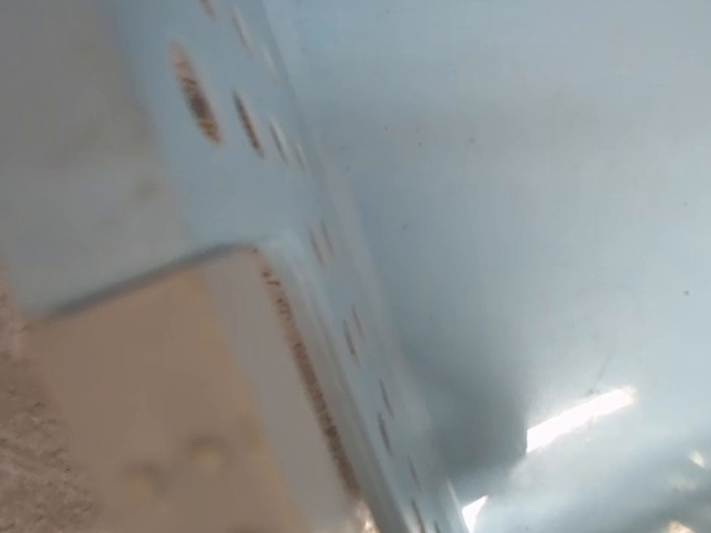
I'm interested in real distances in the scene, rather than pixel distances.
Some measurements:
The point at [587, 275] and the point at [431, 132] sit about 5 cm from each other.
The camera sees the point at [555, 381] at a depth of 11 cm.
The range from the camera to the point at [573, 219] is 11 cm.
In camera coordinates, the point at [389, 193] has a depth of 11 cm.
